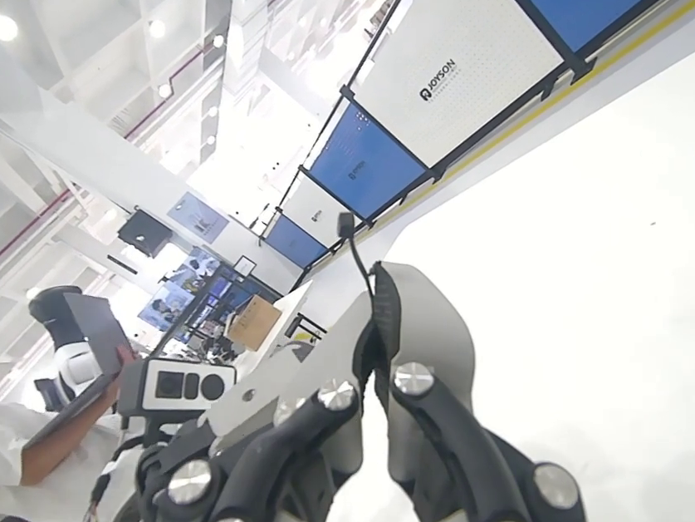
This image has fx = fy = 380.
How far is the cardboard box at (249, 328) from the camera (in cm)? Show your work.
Physical size: about 22.2 cm
Edge pixels: (240, 343), (266, 301)
Size in pixels = sqrt((266 - 240)^2 + (343 - 301)^2) = 49 px
Distance from the camera = focal length * physical size / size in pixels = 380 * 22.2 / 49 = 172.2 cm
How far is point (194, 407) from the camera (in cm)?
24.1
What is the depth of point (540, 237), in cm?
37.1
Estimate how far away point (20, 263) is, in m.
4.491
